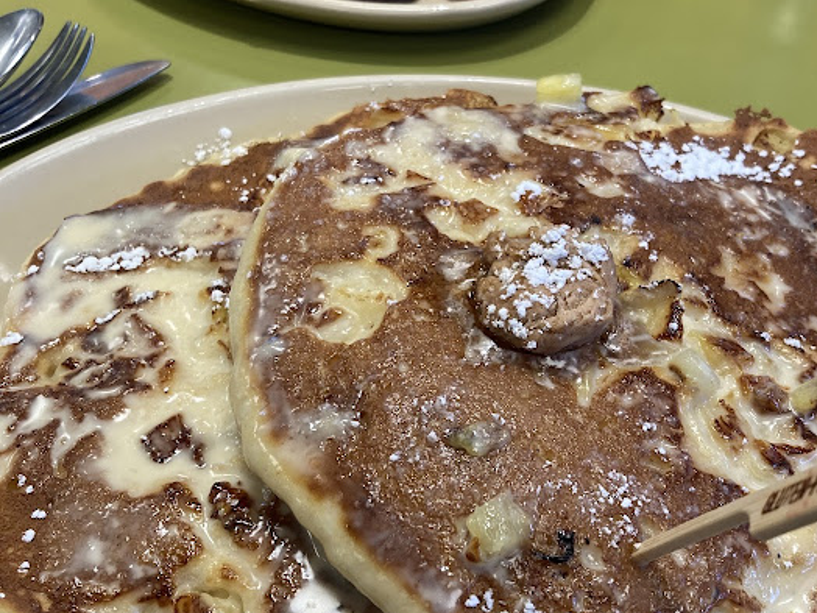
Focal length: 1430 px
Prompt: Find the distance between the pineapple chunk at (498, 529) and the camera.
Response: Depth: 347 millimeters.

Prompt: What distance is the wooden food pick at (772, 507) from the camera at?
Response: About 304 millimeters from the camera.

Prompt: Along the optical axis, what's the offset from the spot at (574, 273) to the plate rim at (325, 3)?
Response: About 162 millimeters further away.

